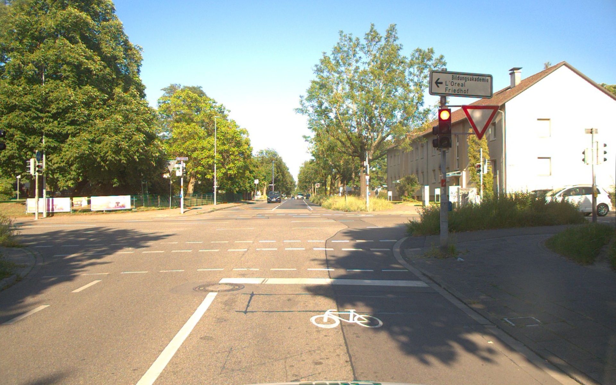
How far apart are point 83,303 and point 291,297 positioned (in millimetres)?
2909

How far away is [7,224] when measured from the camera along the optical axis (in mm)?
15348

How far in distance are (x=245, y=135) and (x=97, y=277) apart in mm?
45032

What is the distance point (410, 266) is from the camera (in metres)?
10.4

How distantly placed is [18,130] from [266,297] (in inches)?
1120

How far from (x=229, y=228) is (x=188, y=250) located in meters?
7.08

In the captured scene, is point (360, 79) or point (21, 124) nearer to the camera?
point (21, 124)

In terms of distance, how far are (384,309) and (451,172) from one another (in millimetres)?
41491

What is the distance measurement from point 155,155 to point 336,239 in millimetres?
20127

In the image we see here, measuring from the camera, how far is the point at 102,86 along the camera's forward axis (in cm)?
3320

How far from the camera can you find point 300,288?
7961 mm

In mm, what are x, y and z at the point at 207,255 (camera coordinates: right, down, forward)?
(-2476, 1470, 12154)

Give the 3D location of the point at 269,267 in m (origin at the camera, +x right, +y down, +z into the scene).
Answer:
(-0.82, 1.42, 9.86)

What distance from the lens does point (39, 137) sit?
31065 millimetres

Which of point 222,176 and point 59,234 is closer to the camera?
point 59,234

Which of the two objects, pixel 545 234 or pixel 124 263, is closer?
pixel 124 263

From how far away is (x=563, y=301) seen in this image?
675 centimetres

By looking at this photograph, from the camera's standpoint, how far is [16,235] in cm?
1578

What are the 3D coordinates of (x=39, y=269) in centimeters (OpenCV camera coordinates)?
(-578, 162, 1096)

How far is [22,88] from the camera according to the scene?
30.7 meters

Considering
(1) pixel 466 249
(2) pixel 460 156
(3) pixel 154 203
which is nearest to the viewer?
(1) pixel 466 249

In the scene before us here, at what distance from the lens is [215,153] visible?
5319 centimetres

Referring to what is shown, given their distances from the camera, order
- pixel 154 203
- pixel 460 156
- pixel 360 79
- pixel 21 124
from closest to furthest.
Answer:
pixel 21 124 → pixel 360 79 → pixel 154 203 → pixel 460 156
